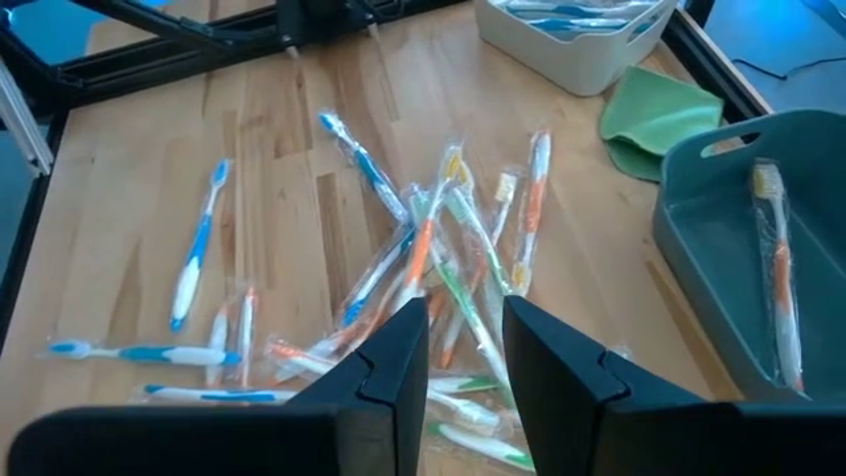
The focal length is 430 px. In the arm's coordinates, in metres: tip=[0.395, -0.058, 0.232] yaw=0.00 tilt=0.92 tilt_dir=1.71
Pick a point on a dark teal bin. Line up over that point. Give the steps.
Dark teal bin: at (703, 222)
Going straight down, the gripper lands at: (501, 431)
Gap right in the image ≈ 0.182 m
Gap up in the image ≈ 0.159 m
Image right, in the arm's axes = (cos(yaw), sin(yaw)) = (cos(0.00), sin(0.00)) = (1.000, 0.000)
Image up, in the arm's axes = (-sin(yaw), cos(yaw)) = (0.000, 1.000)
Move = gap right · image right + gap up · image up = 0.182 · (1.000, 0.000) + 0.159 · (0.000, 1.000) = (0.182, 0.159) m
Goal = tip + move = (0.395, -0.058) + (0.182, 0.159) = (0.577, 0.101) m
Length of the move = √(0.182² + 0.159²) = 0.242 m
Already lined up (within 0.02 m)? 0.242 ≥ 0.02, so no
